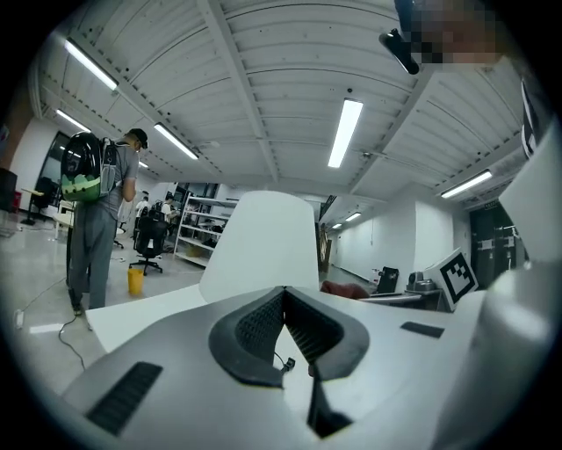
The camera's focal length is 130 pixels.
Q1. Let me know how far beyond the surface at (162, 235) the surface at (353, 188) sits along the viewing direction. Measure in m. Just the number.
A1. 0.98

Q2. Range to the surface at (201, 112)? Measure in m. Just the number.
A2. 1.68

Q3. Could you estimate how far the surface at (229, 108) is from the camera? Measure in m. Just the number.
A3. 1.64

